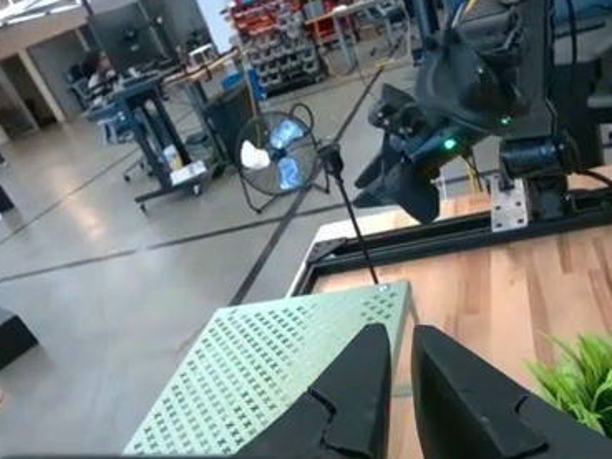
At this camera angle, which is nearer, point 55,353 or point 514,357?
point 514,357

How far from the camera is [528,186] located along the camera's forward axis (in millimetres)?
725

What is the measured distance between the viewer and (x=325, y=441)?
0.198 feet

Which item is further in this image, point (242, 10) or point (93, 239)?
point (242, 10)

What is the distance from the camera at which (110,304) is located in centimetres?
321.2

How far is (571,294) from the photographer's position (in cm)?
59.5

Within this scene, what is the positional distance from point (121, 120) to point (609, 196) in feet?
13.719

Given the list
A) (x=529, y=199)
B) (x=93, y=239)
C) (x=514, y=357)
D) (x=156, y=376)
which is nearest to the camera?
(x=514, y=357)

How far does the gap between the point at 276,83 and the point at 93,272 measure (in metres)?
2.927

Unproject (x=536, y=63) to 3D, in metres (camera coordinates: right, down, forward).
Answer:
(0.236, -0.169, 0.536)

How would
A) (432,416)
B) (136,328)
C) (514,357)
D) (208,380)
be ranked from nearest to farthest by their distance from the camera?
(432,416)
(208,380)
(514,357)
(136,328)

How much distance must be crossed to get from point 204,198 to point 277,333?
3881mm

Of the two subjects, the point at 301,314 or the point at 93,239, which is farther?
the point at 93,239

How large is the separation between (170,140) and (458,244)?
13.731 ft

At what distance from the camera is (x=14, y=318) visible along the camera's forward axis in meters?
3.049

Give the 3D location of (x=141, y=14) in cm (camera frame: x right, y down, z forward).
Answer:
(-122.2, -161.6, 421.1)

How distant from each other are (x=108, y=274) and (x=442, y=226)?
10.555 ft

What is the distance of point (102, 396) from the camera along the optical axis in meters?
2.391

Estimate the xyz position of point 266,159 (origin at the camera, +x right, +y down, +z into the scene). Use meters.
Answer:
(-0.253, -0.455, 3.595)

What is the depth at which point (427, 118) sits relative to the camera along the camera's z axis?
0.553 metres

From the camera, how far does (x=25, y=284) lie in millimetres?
4062

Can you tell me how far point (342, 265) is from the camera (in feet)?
2.734

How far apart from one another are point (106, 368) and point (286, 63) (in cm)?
404.6
